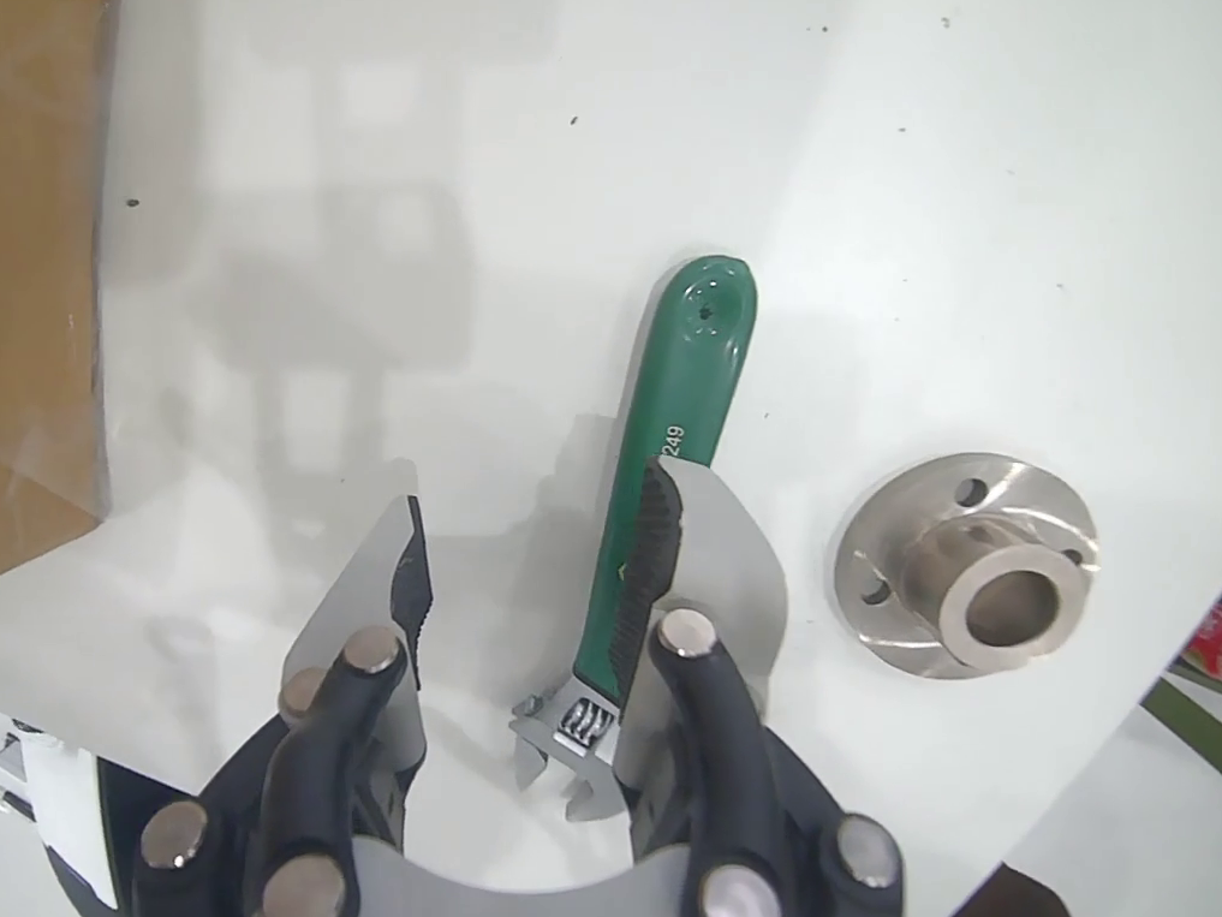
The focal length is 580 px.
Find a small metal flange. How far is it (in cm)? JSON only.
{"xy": [965, 570], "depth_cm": 11.7}
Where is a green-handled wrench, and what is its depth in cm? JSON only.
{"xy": [703, 322], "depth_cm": 12.3}
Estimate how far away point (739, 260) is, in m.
0.124
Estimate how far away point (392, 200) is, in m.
0.130
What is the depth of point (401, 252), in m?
0.134
